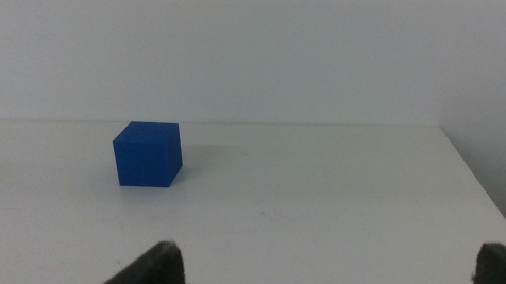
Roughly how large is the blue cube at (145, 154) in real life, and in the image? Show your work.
Physical size ~ 6.9 cm
Edge pixels: (115, 154), (181, 154)
Size in pixels = 181 - 115 = 66 px
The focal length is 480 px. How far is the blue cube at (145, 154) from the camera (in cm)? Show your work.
Depth = focal length * physical size / size in pixels = 480 * 6.9 / 66 = 50.2 cm
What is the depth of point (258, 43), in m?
0.618
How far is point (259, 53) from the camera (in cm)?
62.4
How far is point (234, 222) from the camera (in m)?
0.442
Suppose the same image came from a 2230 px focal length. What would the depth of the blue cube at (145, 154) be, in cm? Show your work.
Depth = focal length * physical size / size in pixels = 2230 * 6.9 / 66 = 233.1 cm
